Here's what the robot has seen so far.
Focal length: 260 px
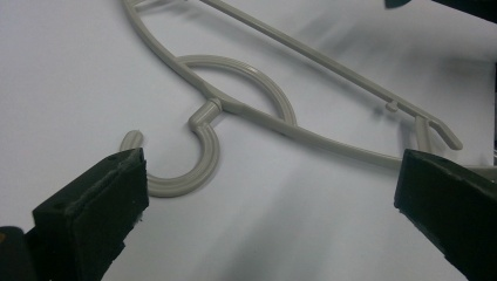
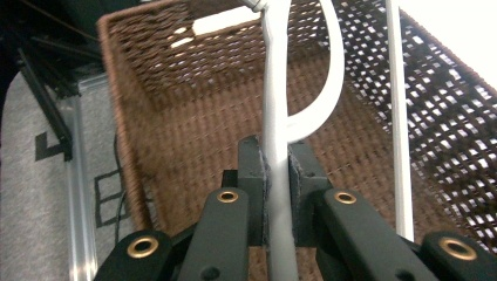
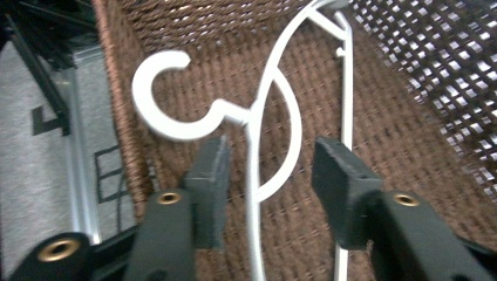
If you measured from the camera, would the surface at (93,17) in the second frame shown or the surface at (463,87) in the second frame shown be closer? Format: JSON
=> {"estimate": "surface at (463,87) in the second frame shown"}
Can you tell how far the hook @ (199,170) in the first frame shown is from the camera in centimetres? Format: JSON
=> {"estimate_cm": 17.4}
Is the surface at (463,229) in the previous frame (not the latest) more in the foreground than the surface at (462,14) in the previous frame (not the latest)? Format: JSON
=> {"estimate": true}
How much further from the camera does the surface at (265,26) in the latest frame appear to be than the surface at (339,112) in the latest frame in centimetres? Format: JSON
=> {"estimate_cm": 4.2}
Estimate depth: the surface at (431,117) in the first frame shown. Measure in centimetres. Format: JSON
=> {"estimate_cm": 23.5}
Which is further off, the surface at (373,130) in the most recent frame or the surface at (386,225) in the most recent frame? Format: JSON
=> {"estimate": "surface at (373,130) in the most recent frame"}
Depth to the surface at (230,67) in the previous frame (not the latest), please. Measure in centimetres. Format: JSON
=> {"estimate_cm": 35.3}
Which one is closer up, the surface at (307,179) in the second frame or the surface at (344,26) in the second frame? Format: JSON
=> {"estimate": "surface at (307,179) in the second frame"}
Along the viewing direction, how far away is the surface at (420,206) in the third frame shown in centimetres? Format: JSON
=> {"estimate_cm": 6.5}
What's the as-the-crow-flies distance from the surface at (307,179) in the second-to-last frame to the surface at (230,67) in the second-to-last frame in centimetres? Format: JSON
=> {"estimate_cm": 29.9}
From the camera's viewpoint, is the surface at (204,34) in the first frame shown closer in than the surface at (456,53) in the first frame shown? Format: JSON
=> {"estimate": true}
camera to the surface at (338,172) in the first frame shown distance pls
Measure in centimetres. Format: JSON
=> {"estimate_cm": 19.0}
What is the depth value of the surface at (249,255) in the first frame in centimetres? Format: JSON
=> {"estimate_cm": 14.8}
